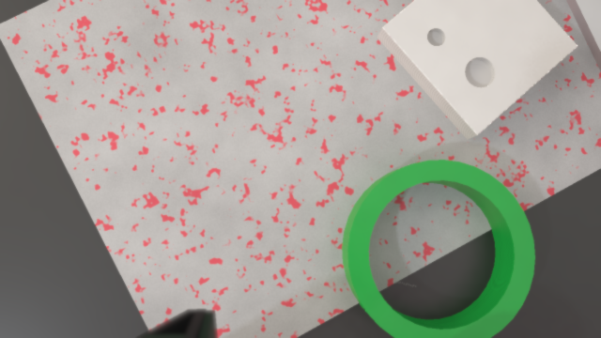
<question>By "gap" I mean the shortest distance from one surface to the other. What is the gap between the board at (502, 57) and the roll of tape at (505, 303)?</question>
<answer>approximately 2 cm</answer>
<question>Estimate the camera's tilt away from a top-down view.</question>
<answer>approximately 5 deg</answer>
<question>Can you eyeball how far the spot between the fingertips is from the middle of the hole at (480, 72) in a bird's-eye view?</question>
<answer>approximately 13 cm</answer>
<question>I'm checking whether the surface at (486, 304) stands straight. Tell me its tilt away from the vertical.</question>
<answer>approximately 0 deg</answer>
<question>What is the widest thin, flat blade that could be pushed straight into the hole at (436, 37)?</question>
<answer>approximately 1 cm</answer>
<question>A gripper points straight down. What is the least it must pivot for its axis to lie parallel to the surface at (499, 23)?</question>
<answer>approximately 90 deg</answer>
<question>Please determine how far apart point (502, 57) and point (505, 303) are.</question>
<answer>approximately 13 cm</answer>
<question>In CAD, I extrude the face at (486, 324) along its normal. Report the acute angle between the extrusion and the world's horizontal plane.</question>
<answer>approximately 90 deg</answer>
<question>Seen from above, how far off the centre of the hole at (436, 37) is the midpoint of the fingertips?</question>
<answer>approximately 13 cm</answer>
